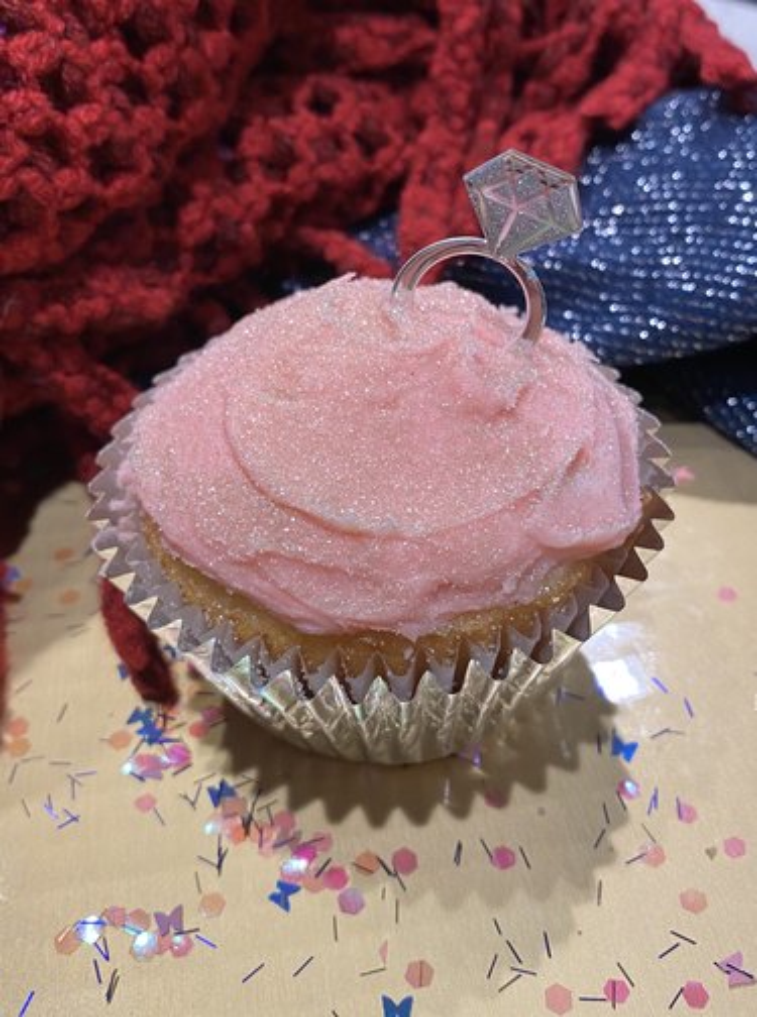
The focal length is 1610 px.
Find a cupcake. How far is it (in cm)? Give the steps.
Position in the image: (380, 511)
Edges: (97, 539), (663, 483)
Apparent size = sqrt((663 - 97)^2 + (539 - 483)^2) = 569 px
Actual size: about 7.3 cm
Distance = focal length * actual size / apparent size = 1610 * 7.3 / 569 = 20.7 cm
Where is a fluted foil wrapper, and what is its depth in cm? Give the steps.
Position in the image: (376, 691)
Edges: (126, 602), (578, 646)
Apparent size = sqrt((578 - 126)^2 + (646 - 602)^2) = 454 px
Actual size: about 6.1 cm
Distance = focal length * actual size / apparent size = 1610 * 6.1 / 454 = 21.6 cm
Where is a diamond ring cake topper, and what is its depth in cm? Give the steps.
Position in the image: (509, 224)
Edges: (396, 295), (562, 170)
Apparent size = sqrt((562 - 396)^2 + (295 - 170)^2) = 208 px
Actual size: about 2.5 cm
Distance = focal length * actual size / apparent size = 1610 * 2.5 / 208 = 19.4 cm
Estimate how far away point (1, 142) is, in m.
0.23
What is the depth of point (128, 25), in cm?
23.9
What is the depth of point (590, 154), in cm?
28.0
